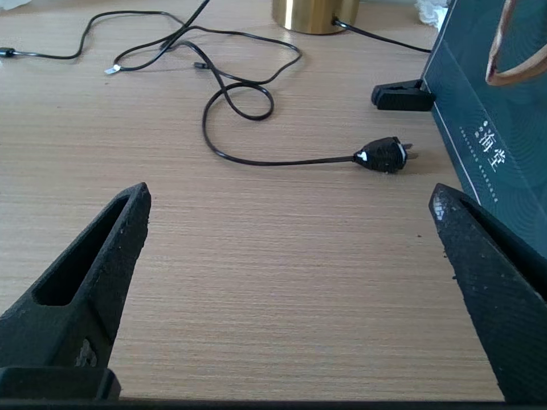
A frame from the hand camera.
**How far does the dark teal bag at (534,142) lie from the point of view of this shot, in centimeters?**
around 26.5 cm

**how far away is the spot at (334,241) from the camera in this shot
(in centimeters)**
around 30.6 cm

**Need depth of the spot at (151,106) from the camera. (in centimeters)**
around 40.5 cm

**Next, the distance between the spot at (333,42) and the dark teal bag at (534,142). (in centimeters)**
around 32.4 cm

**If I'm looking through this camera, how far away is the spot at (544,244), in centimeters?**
around 25.4 cm

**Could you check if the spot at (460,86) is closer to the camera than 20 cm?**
no

